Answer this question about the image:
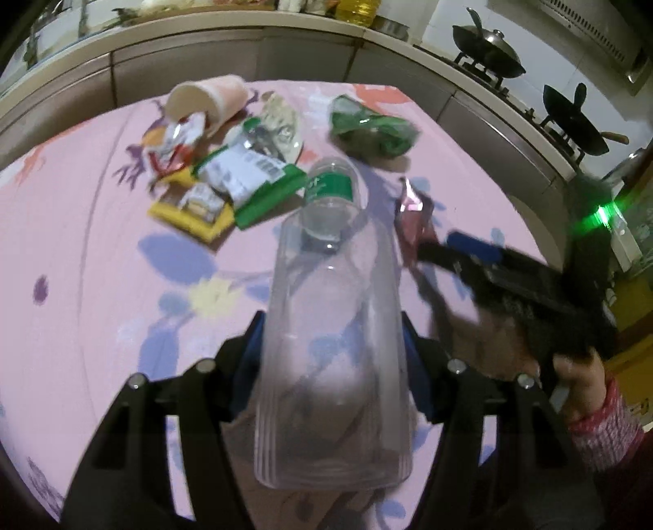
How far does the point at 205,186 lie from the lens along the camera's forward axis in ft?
0.549

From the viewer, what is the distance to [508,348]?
208 millimetres

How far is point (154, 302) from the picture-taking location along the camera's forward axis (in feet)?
0.453

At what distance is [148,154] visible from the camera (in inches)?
6.90

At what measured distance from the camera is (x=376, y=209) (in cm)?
24.0

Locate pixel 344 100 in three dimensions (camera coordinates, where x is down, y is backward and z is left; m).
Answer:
(-0.177, -0.243, -0.015)

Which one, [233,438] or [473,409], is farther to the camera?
[233,438]

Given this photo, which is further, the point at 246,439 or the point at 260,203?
the point at 260,203

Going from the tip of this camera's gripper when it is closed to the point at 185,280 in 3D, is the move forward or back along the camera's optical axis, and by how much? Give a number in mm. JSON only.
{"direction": "forward", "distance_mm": 22}

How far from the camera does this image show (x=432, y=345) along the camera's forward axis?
9.1cm

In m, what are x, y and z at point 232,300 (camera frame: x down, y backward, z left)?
(0.028, -0.157, 0.065)

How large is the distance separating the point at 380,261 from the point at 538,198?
2.320 feet

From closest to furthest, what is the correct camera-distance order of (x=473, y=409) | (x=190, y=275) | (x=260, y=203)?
(x=473, y=409), (x=190, y=275), (x=260, y=203)

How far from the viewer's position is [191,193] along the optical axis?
163mm

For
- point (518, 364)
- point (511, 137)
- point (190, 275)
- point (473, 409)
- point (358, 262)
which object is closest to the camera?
point (473, 409)

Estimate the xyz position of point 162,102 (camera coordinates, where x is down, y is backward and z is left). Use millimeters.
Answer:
(-235, -260, 252)

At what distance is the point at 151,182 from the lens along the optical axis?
0.586 ft

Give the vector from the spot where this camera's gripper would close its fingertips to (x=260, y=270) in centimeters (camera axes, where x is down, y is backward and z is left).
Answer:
(-2.6, -4.3, 4.9)

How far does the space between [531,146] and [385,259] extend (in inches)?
27.04

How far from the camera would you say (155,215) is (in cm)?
16.9

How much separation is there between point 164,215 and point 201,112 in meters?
0.119

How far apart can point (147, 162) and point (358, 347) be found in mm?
234

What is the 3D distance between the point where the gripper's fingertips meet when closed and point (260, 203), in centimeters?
10.2

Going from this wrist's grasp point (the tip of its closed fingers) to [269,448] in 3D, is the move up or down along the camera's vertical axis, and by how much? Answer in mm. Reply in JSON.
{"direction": "down", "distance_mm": 30}

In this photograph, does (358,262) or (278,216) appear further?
(278,216)

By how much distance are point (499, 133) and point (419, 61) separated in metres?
0.316
